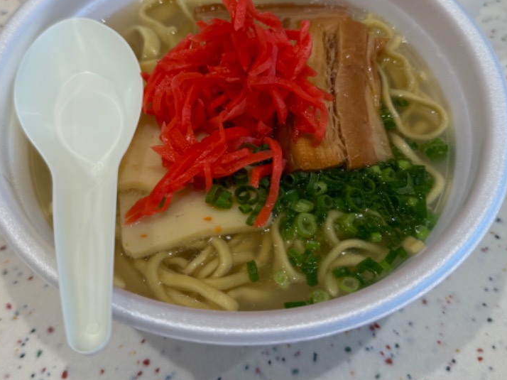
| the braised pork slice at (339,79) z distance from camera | 30 centimetres |
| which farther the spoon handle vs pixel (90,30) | Pixel (90,30) |
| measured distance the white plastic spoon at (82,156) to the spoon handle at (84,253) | 4 centimetres |
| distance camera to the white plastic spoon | 25 centimetres |
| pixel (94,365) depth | 25 centimetres |
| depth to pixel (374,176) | 28 centimetres |
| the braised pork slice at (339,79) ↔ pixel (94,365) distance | 15 centimetres |
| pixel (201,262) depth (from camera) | 27 centimetres |
